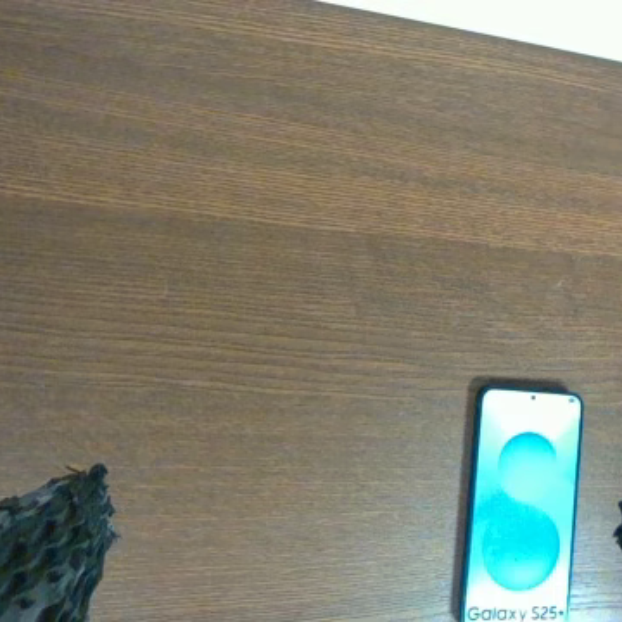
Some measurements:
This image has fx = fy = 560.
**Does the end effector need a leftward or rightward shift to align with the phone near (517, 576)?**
right

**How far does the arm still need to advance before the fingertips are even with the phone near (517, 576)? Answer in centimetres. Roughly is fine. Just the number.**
18

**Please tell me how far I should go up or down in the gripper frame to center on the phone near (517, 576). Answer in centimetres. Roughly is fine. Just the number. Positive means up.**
-24

